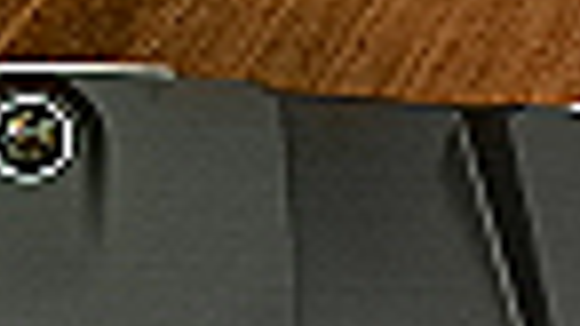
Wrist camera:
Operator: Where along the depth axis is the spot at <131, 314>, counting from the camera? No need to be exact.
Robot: 43 centimetres.
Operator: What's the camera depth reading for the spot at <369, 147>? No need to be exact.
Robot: 57 centimetres.
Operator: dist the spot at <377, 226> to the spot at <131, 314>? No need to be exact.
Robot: 20 centimetres.
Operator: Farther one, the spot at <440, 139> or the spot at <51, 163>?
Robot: The spot at <440, 139>.
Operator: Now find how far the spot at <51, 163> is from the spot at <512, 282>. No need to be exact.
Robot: 35 centimetres.
